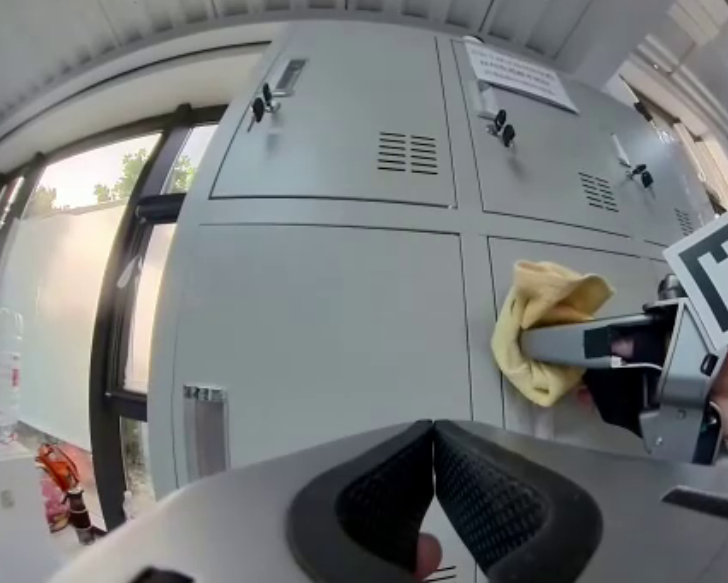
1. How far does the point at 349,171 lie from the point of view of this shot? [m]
0.263 metres
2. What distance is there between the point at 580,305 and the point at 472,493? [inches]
6.4 inches
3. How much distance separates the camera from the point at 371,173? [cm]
26.2 centimetres
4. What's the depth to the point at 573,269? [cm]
23.0 centimetres
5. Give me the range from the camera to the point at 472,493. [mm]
69 millimetres
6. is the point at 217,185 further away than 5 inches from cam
yes
